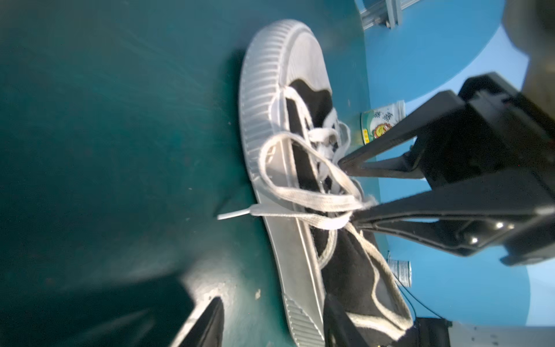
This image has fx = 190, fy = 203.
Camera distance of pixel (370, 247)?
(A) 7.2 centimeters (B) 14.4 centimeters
B
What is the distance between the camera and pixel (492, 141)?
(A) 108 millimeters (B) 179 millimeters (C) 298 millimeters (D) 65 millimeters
A
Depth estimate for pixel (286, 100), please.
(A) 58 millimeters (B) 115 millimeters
B
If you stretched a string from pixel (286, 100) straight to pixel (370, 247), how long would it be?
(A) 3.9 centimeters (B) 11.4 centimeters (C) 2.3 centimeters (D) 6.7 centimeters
B
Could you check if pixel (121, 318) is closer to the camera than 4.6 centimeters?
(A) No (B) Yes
A
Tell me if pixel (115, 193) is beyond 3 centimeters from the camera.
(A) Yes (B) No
A
